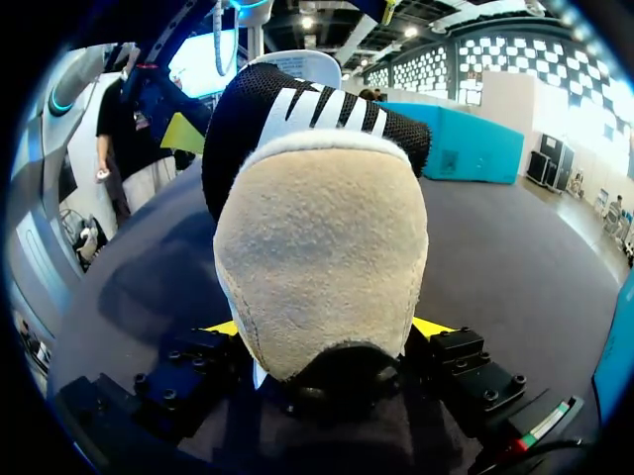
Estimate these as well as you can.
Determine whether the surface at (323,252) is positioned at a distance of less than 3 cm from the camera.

No

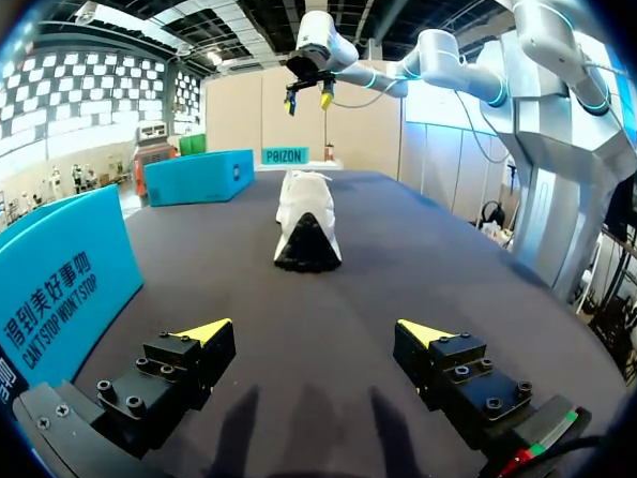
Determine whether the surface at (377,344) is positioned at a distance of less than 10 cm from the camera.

No

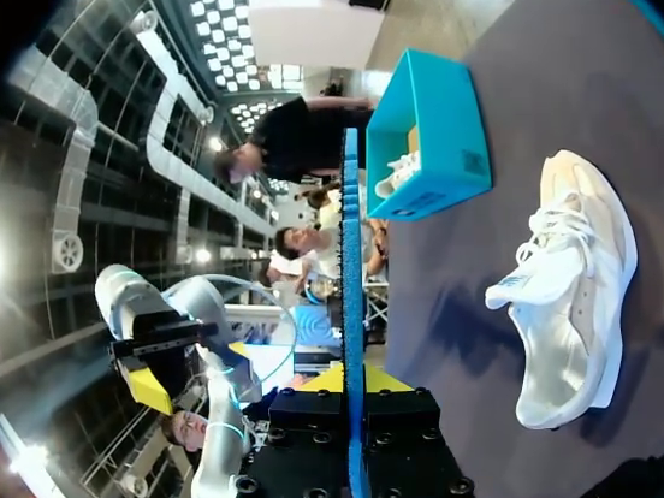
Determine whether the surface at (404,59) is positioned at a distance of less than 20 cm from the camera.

No

